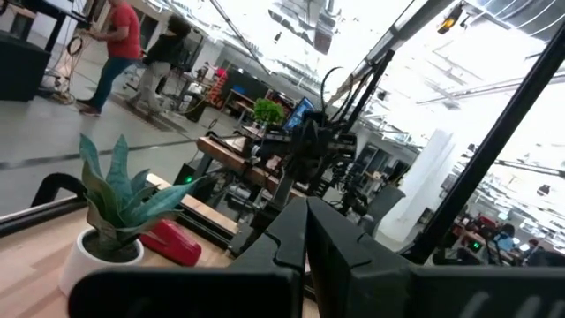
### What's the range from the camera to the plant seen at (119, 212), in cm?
40.6 cm

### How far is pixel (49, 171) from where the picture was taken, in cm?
219.9 cm

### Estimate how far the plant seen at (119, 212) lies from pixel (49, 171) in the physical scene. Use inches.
94.3 in

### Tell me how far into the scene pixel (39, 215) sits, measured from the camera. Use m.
0.509 m

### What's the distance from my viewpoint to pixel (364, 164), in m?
5.437 m

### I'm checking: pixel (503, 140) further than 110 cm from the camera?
nope

